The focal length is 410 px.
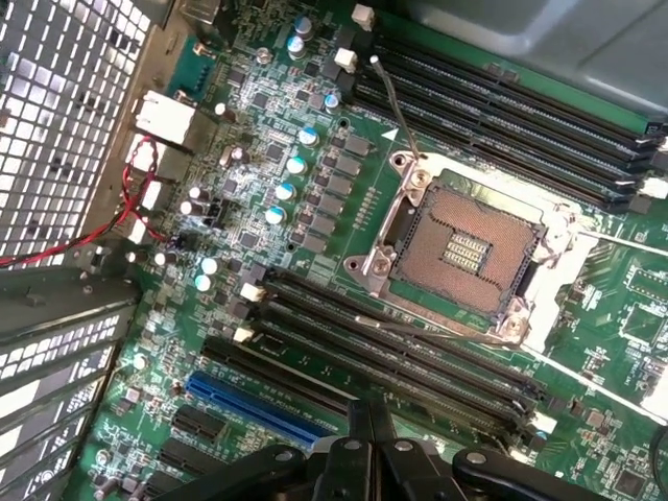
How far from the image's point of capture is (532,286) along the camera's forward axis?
0.195m

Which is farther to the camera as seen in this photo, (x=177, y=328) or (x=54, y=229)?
(x=177, y=328)

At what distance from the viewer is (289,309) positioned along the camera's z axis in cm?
20.7

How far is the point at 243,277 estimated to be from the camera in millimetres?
207

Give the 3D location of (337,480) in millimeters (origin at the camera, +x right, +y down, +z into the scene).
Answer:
(1, 47, 86)

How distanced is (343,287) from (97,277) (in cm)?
12.2

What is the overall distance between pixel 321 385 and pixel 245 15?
19.0 cm

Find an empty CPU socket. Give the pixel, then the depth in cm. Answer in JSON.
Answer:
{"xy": [464, 252], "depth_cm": 20.1}

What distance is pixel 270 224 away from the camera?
20.9 centimetres

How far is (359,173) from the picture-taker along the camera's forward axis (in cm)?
20.4

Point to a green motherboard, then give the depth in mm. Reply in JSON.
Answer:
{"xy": [314, 198], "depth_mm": 206}

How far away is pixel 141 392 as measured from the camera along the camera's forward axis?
219mm

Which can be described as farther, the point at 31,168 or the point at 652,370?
the point at 652,370

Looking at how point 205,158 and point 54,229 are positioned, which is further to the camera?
point 205,158

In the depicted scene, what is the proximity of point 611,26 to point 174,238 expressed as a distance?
0.647 ft

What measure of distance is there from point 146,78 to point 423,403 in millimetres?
200

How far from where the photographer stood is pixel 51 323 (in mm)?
157

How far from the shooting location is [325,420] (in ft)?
0.697

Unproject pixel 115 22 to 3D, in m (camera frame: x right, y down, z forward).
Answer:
(-0.081, -0.087, 0.152)
